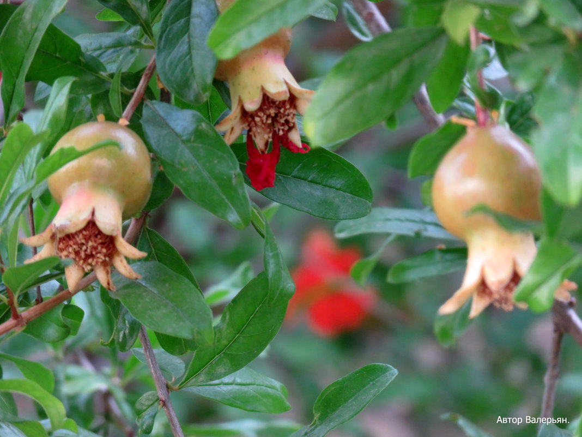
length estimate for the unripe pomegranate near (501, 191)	4.8 centimeters
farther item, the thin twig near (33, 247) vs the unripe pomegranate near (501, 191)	the thin twig
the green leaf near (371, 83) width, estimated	2.0 centimeters
